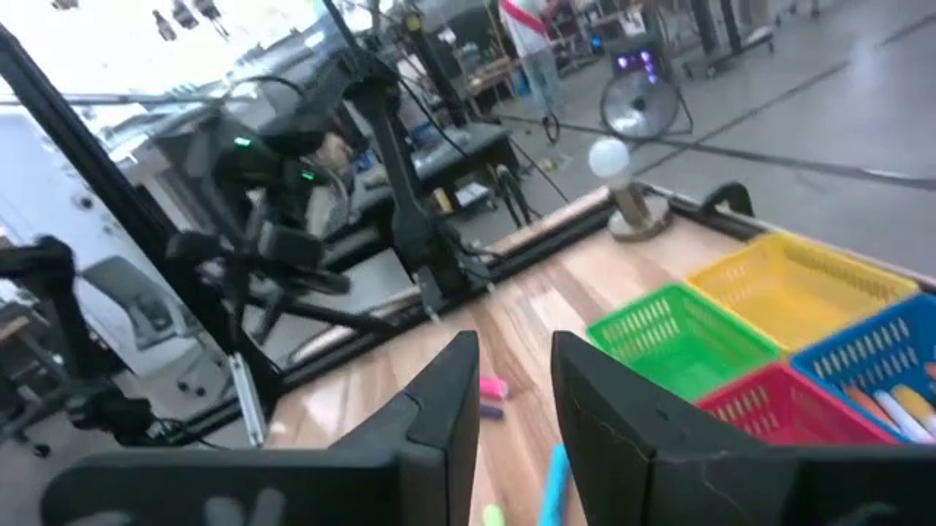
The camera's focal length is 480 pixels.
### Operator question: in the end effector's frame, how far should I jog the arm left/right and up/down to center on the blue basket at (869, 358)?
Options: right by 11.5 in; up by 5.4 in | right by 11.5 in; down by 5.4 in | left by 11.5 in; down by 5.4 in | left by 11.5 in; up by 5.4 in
right by 11.5 in; down by 5.4 in

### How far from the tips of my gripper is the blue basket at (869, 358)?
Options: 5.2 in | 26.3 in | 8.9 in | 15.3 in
15.3 in

